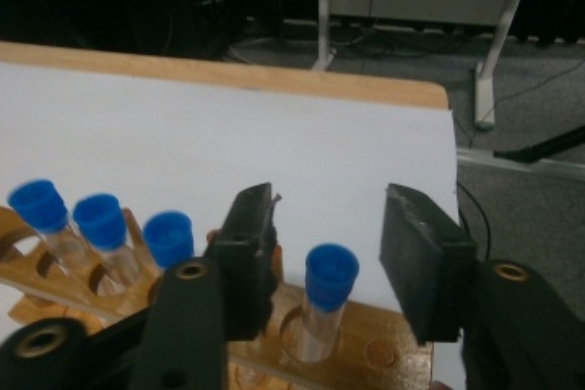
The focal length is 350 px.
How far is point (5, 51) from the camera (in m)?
0.59
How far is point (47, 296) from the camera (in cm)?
15.4
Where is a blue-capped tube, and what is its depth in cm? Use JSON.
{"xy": [319, 346], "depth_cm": 12.5}
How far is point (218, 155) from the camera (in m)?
0.34
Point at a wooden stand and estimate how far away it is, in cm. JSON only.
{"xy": [379, 361], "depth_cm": 12.5}
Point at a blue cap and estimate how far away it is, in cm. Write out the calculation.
Location: (36, 202)
Edge pixels: (26, 221), (56, 191)
Span in pixels = √((56 - 26)² + (221 - 191)²) = 42 px
True span ≈ 1.5 cm
Depth = focal length × true span / span in pixels = 350 × 1.5 / 42 = 12.5 cm
